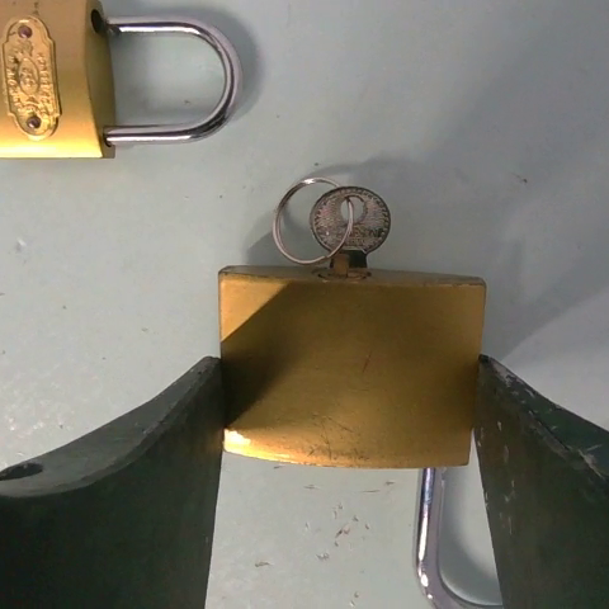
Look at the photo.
The distance from the gripper fingertips to the key near (x=349, y=223) is what? Say it as you would aloud. Four centimetres.
Left or right of the claw is the steel shackle near (x=428, y=547)? Right.
I need the distance from the fingertips to the brass padlock near (x=350, y=343). Say it as you would aloud. Two centimetres.
